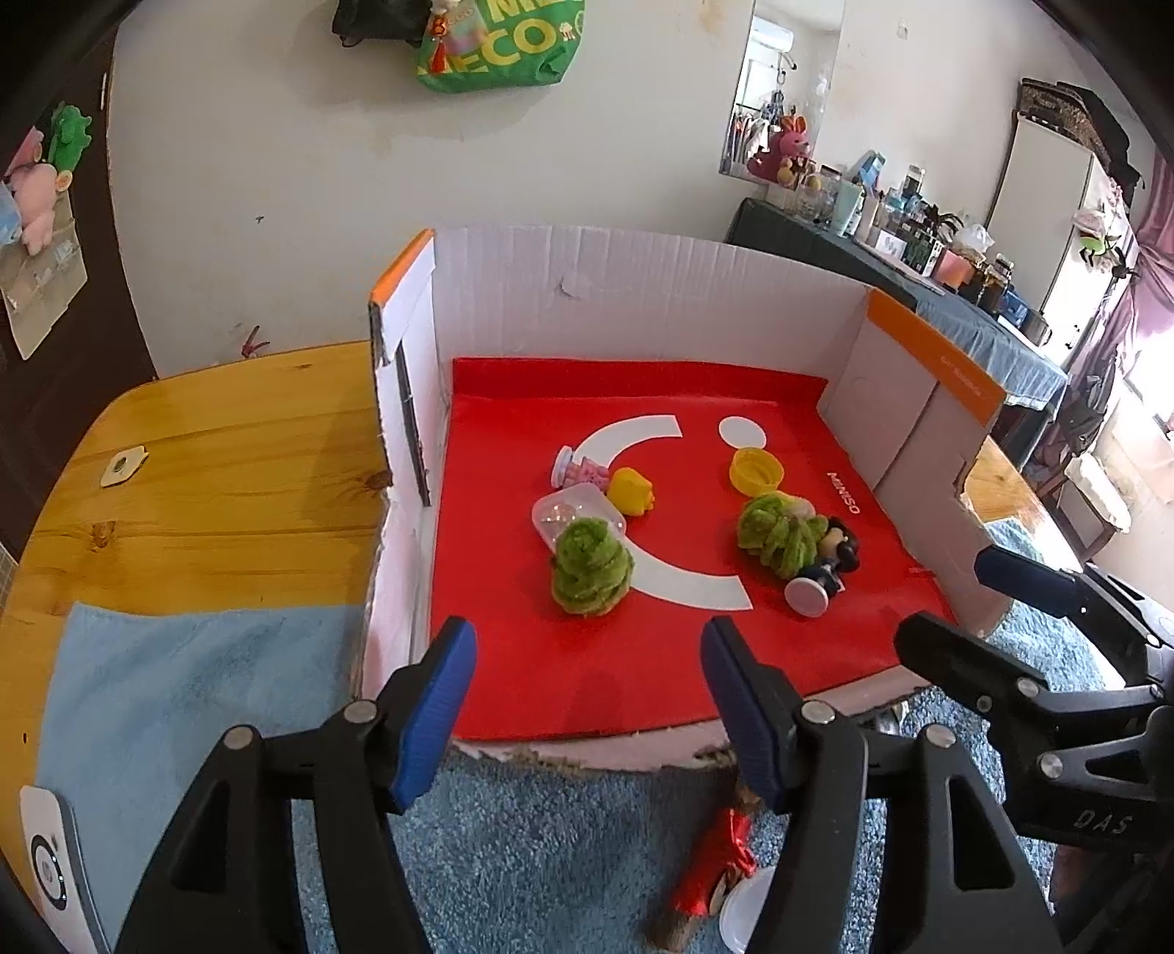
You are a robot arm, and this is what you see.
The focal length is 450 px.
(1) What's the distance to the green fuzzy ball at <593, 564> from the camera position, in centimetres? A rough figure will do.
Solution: 16 centimetres
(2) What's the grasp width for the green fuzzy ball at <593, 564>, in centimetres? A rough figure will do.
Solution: 3 centimetres
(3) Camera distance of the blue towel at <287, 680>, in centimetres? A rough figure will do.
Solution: 14 centimetres
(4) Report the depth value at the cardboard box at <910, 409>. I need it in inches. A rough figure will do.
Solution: 9 inches
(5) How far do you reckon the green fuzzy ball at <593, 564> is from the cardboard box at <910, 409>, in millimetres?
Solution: 218 millimetres
